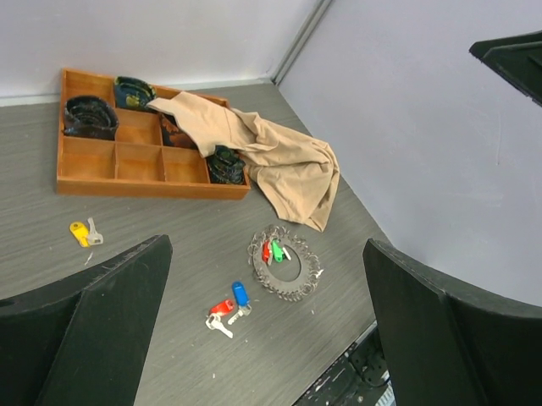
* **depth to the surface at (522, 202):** 28.0 inches
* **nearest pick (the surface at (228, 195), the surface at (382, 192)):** the surface at (228, 195)
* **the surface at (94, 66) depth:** 26.2 inches
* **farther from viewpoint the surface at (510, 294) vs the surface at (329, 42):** the surface at (329, 42)
